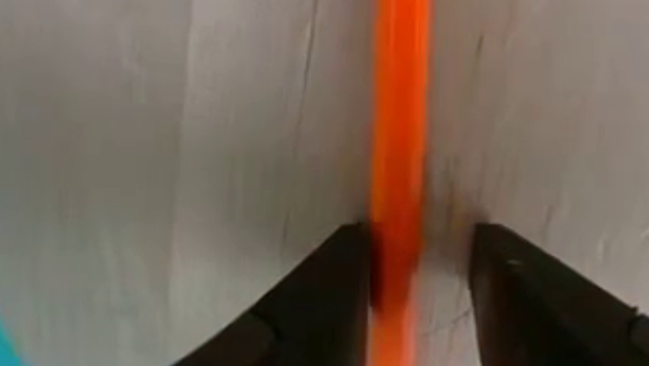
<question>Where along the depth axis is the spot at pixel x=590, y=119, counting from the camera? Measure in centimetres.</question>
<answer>10.1</answer>
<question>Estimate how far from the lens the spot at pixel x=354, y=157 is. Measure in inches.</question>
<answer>4.0</answer>
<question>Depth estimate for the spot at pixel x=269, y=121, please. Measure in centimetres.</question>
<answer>10.0</answer>
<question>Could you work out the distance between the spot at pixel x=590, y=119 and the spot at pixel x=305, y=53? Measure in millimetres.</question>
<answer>44</answer>
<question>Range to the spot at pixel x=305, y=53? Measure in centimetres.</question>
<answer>9.7</answer>
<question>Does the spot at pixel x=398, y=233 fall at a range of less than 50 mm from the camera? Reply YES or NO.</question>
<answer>NO</answer>
